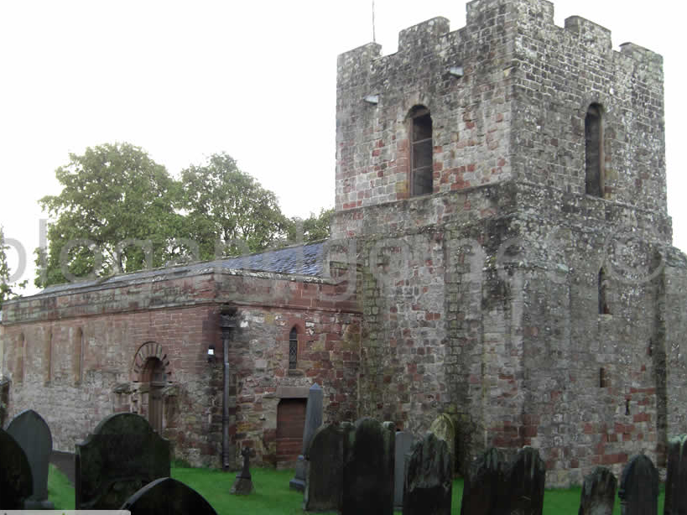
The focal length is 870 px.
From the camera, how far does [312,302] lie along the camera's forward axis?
19.7m

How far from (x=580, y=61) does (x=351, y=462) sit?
11.8 metres

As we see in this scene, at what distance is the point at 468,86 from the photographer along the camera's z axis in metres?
18.9

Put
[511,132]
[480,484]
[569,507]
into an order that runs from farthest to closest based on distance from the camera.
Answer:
[511,132] > [569,507] > [480,484]

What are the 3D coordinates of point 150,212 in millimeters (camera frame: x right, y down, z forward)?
(-8817, -2050, 39538)

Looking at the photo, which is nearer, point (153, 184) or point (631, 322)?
point (631, 322)

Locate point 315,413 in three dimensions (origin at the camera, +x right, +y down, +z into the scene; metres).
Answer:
(-0.53, 3.02, 16.69)

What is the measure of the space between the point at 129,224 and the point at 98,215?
1.68 meters

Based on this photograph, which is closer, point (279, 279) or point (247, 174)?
point (279, 279)

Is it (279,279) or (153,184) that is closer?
(279,279)

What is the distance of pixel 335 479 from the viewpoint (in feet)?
44.7

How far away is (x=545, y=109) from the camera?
1859 centimetres

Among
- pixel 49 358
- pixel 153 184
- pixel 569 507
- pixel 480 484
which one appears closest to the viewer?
pixel 480 484

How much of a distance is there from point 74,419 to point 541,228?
13.1 meters

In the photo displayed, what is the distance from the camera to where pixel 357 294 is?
20.7 meters

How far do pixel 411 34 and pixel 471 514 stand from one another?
1221 centimetres

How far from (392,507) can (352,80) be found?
12412 mm

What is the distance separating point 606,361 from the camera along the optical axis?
18.8 meters

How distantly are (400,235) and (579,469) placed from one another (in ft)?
20.8

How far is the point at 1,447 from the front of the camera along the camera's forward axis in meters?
7.64

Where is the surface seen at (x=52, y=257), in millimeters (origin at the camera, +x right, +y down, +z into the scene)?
(-13417, 19, 39810)

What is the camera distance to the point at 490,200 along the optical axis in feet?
59.5

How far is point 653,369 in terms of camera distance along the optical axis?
780 inches
